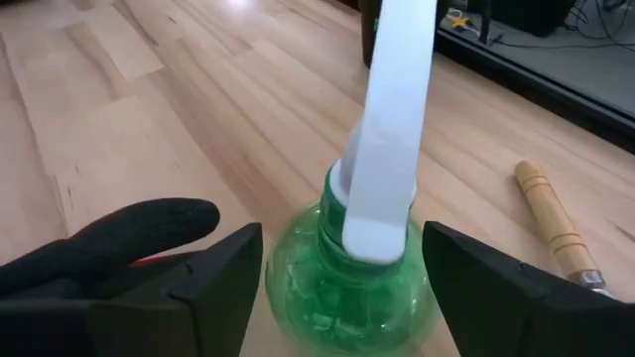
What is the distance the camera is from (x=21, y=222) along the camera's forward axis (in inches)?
9.10

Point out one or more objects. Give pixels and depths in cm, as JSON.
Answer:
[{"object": "green spray bottle", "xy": [347, 283], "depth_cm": 12.8}]

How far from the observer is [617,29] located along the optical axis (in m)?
1.993

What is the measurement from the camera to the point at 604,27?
201.6 centimetres

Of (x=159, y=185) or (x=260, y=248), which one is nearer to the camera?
(x=260, y=248)

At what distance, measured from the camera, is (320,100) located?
313mm

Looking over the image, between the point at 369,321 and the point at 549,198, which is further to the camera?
the point at 549,198

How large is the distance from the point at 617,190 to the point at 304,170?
0.241 m

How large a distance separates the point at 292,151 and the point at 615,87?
7.033ft

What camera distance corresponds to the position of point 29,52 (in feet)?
1.234

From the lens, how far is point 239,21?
415 millimetres

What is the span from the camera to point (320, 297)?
13.5cm

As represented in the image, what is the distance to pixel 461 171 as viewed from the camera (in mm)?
257

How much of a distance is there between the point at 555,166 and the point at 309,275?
23.9 centimetres

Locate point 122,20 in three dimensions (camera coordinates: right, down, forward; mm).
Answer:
(-254, -213, 422)

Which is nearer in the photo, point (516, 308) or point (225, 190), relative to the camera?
point (516, 308)

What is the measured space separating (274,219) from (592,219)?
8.97 inches

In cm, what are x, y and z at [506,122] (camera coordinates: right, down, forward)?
(17.5, -5.4, 29.2)
